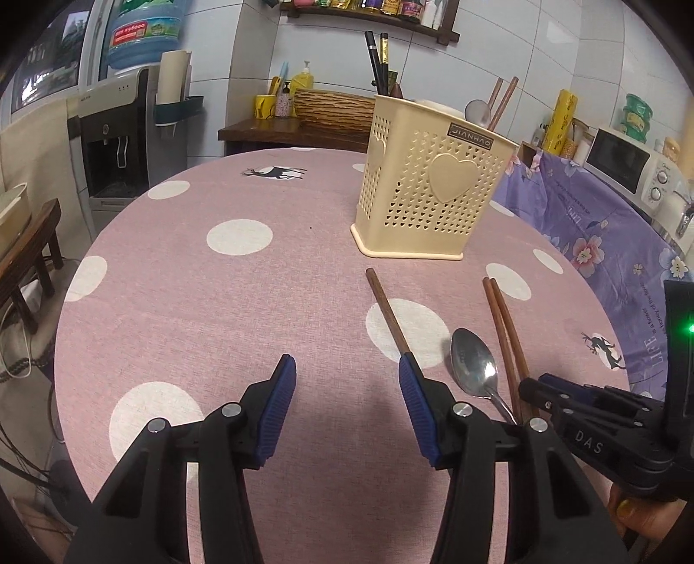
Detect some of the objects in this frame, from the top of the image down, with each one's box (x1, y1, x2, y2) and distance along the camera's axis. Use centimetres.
1. yellow pump bottle: [289, 60, 314, 117]; 84.9 cm
2. brown wicker basket: [294, 89, 375, 133]; 67.3 cm
3. yellow cup: [254, 95, 276, 119]; 83.5 cm
4. cream plastic utensil basket: [350, 96, 517, 260]; 21.0 cm
5. metal spoon: [465, 99, 491, 128]; 22.1 cm
6. brown wooden chopstick: [366, 268, 410, 354]; 22.3 cm
7. brown wooden chopstick: [482, 277, 522, 421]; 17.6 cm
8. metal spoon: [451, 328, 517, 424]; 16.5 cm

